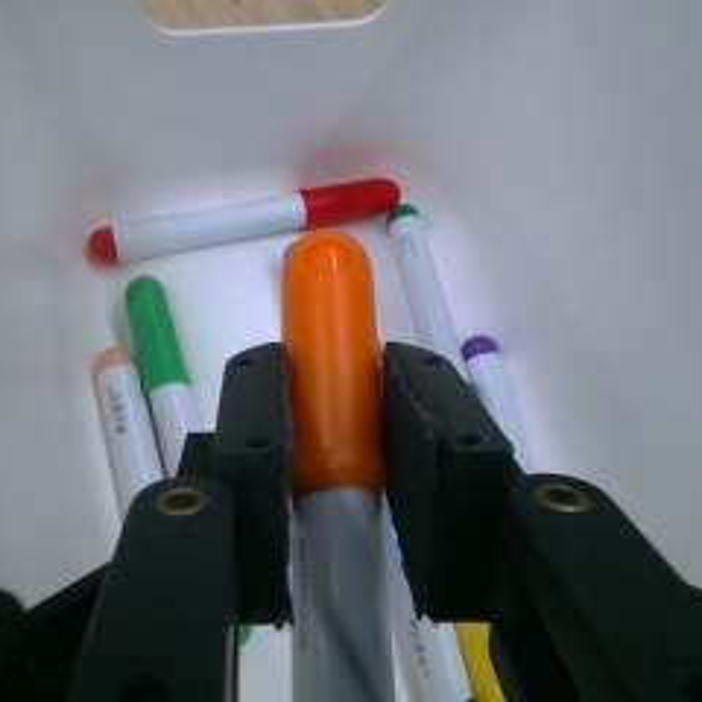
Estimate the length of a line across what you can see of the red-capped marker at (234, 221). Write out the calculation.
Actual size ≈ 13.5 cm
Endpoints: (87, 248), (398, 192)
Size in pixels = sqrt((398 - 87)^2 + (248 - 192)^2) = 316 px
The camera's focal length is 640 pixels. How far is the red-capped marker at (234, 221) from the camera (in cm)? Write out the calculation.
Depth = focal length * actual size / size in pixels = 640 * 13.5 / 316 = 27.3 cm
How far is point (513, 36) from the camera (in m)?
0.210
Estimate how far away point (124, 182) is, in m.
0.255
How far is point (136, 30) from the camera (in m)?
0.198
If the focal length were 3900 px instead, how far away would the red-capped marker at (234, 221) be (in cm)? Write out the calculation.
Depth = focal length * actual size / size in pixels = 3900 * 13.5 / 316 = 166.6 cm
